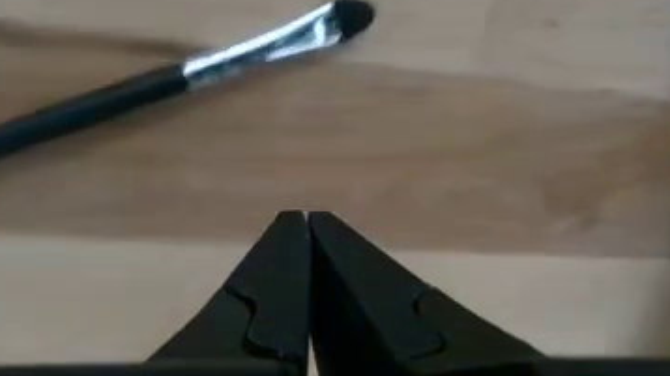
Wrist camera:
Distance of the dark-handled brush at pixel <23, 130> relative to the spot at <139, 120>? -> roughly 0.022 meters
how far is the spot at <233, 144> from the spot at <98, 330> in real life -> Approximately 0.054 meters.
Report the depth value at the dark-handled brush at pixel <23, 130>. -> Around 0.109 meters.
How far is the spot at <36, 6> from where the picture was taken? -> Depth: 0.101 meters.
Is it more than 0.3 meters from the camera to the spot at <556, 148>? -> no
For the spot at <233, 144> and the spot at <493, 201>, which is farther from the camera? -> Probably the spot at <493, 201>.
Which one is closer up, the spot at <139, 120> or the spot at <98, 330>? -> The spot at <139, 120>, by the look of it.
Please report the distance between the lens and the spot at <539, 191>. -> 0.157 meters from the camera.
